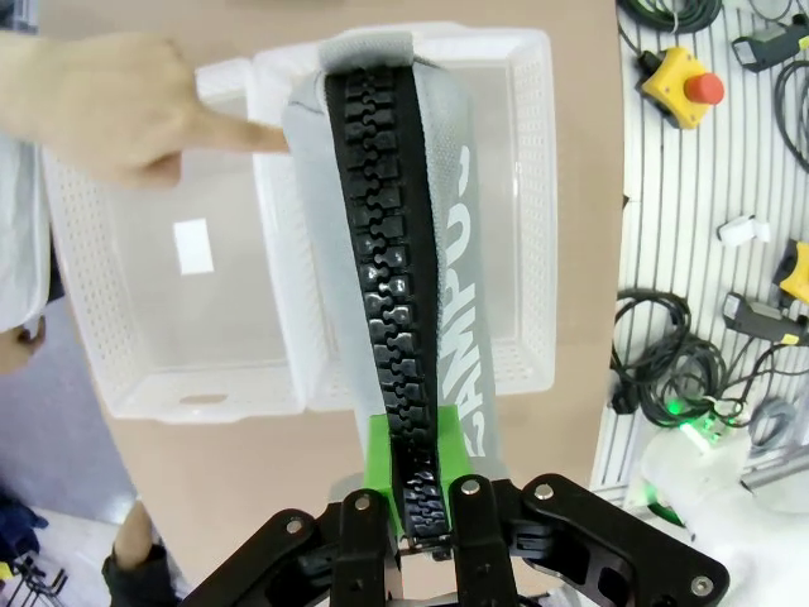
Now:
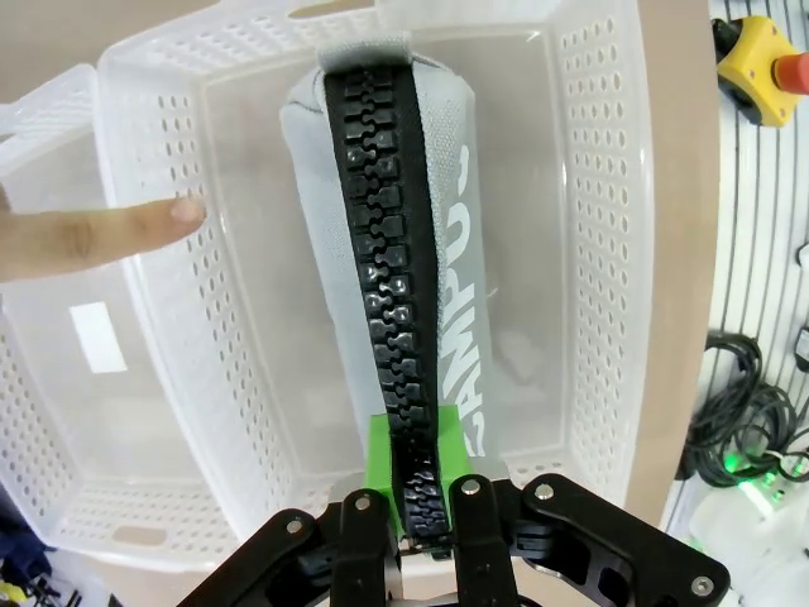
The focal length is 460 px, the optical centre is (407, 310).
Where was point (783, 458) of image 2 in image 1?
[716, 402]
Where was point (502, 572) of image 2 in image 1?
on the gripper
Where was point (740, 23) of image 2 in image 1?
[665, 53]
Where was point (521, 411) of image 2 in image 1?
[488, 307]
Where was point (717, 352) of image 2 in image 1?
[651, 305]
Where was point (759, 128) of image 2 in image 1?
[681, 131]
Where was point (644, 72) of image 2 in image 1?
[552, 88]
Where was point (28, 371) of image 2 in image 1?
[119, 276]
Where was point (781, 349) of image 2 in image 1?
[711, 311]
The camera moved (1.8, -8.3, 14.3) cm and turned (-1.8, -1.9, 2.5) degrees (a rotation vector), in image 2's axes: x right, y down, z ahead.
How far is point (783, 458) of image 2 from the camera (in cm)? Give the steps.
Same point in image 1: (716, 402)
Lens distortion: too large to triangulate
Estimated depth ≈ 40.8 cm
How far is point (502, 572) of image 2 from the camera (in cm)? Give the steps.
Same point in image 1: it moves with the camera, so can't triangulate
Estimated depth ≈ 7.5 cm
